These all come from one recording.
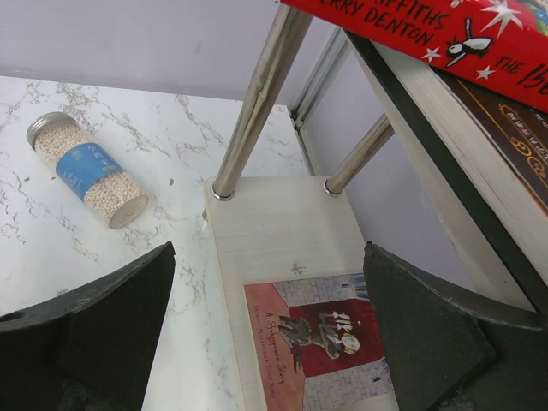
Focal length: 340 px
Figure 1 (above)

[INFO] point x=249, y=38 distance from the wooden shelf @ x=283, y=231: 31.3 centimeters
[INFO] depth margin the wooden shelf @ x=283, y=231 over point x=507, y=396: 34.4 centimeters
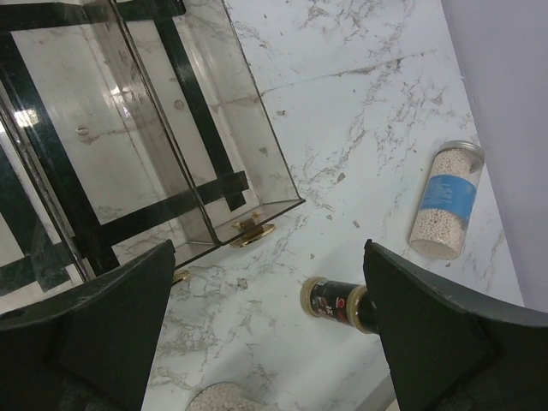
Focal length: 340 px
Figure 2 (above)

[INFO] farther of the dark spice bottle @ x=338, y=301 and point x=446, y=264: Point x=446, y=264
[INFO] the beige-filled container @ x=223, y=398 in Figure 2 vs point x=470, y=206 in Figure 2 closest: The beige-filled container @ x=223, y=398 in Figure 2
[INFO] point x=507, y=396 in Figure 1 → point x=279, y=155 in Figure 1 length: 51.6 centimeters
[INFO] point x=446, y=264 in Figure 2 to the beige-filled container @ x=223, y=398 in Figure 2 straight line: 35.8 centimeters
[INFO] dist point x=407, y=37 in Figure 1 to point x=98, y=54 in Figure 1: 51.4 centimeters
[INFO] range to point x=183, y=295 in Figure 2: 27.5 centimeters
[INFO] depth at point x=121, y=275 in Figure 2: 10.7 centimeters
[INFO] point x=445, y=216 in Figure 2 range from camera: 39.5 centimeters
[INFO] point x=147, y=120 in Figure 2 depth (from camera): 24.5 centimeters
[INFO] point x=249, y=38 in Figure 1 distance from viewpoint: 51.5 centimeters
